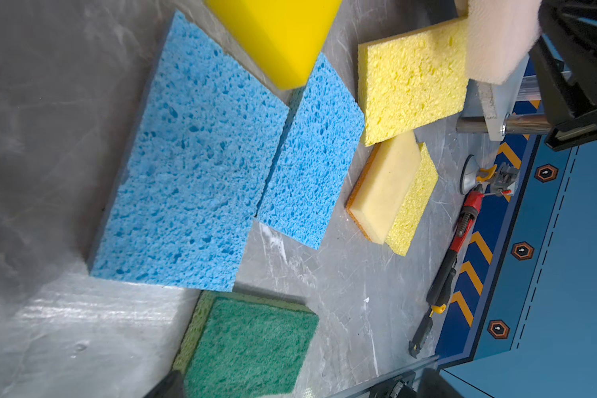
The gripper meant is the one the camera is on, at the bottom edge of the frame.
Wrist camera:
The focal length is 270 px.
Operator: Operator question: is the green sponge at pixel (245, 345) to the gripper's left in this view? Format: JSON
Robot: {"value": true}
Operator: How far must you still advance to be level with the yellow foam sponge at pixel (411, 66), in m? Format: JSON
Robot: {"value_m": 0.201}
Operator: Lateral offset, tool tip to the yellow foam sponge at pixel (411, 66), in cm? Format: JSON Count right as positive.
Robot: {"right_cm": 9.7}
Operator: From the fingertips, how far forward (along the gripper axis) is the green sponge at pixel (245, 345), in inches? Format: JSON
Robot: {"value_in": 2.9}
